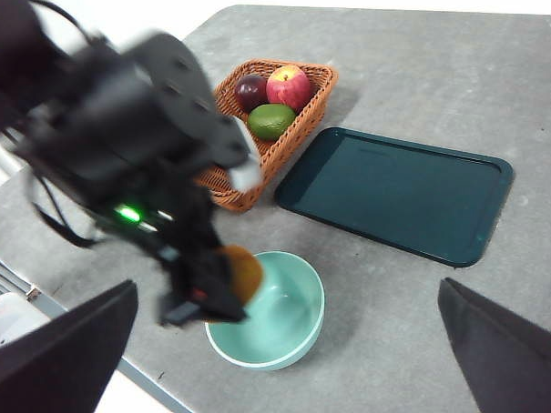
- the mint-green bowl seen at (281, 327) fingertip range: 33 centimeters.
- measured fingertip distance to the dark green plate seen at (429, 201): 41 centimeters.
- the basket seen at (275, 153) along-axis offset from the jaw tips: 42 centimeters.
